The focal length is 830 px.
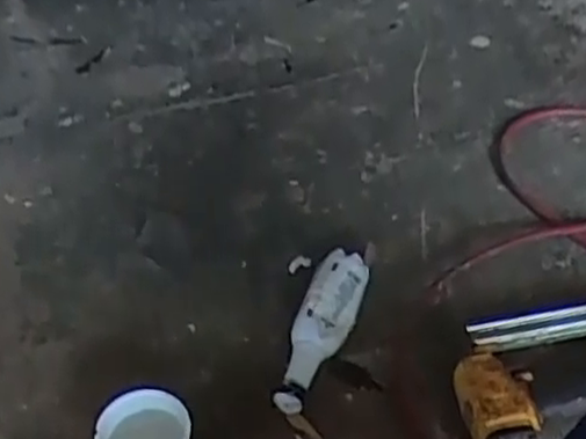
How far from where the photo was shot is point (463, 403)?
850mm

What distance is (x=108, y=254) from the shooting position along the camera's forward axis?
108.5 cm

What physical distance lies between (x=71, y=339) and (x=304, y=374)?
28.9 cm

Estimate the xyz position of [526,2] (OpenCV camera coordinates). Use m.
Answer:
(0.369, -0.345, 1.378)

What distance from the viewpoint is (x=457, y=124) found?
3.919ft

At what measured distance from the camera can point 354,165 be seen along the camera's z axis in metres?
1.155

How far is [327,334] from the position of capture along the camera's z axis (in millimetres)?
921

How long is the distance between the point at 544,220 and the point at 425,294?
0.639 feet

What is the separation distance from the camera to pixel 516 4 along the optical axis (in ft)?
4.505

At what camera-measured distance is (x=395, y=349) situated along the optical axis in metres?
0.932

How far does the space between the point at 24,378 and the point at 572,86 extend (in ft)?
2.837

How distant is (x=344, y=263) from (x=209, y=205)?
0.242 m

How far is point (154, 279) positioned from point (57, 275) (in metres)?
0.131

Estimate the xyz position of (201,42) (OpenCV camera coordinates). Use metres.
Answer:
(-0.163, -0.314, 1.475)

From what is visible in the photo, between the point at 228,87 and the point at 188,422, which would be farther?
the point at 228,87

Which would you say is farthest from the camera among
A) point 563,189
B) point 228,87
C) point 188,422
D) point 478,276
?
point 228,87

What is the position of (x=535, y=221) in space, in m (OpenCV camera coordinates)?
(0.293, 0.004, 1.041)

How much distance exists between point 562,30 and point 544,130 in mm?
240

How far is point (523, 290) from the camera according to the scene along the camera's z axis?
1008 mm

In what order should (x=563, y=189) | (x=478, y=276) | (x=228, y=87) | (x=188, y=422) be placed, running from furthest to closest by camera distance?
(x=228, y=87) → (x=563, y=189) → (x=478, y=276) → (x=188, y=422)

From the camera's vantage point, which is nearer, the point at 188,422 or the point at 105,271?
the point at 188,422

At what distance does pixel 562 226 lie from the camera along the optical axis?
3.380ft

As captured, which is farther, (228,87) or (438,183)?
(228,87)
